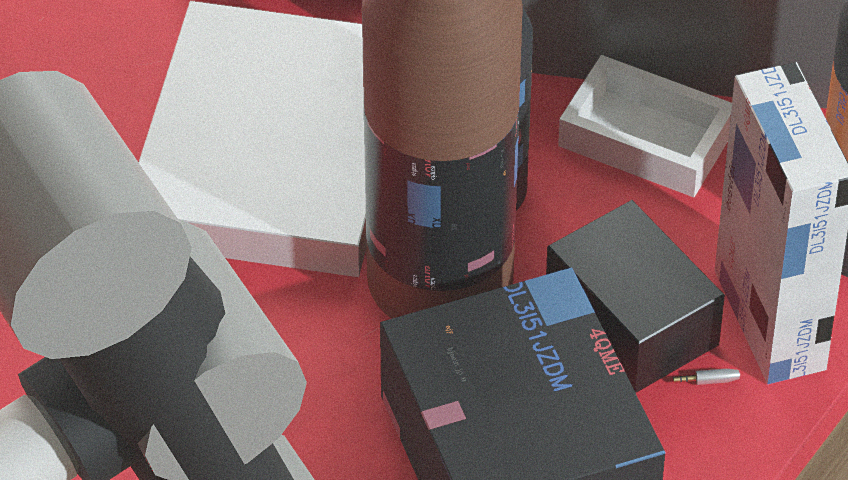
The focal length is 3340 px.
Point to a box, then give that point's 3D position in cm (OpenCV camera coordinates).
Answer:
[782, 222], at (19.8, -1.0, 184.9)

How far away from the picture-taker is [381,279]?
196.5 centimetres

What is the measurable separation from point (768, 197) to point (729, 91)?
0.786 ft

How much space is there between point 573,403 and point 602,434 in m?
0.026

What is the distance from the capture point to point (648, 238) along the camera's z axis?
6.428 ft

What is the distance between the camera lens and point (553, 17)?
2.068 m

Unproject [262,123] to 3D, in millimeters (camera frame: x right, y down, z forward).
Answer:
(-99, -71, 2042)

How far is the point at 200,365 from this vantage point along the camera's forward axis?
1.517m

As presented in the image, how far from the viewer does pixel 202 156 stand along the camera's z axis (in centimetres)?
202.5

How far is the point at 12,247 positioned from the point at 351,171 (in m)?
0.649

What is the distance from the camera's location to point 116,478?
1.909 m

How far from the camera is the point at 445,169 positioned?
1862 millimetres

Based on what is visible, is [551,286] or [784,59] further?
[784,59]

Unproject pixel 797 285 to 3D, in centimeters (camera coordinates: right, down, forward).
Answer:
(21.1, 2.6, 188.5)

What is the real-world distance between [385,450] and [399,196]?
5.87 inches

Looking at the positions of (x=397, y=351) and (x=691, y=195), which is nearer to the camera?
(x=397, y=351)

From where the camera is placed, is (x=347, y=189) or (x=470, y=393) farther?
(x=347, y=189)

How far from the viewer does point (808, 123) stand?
184.9 centimetres
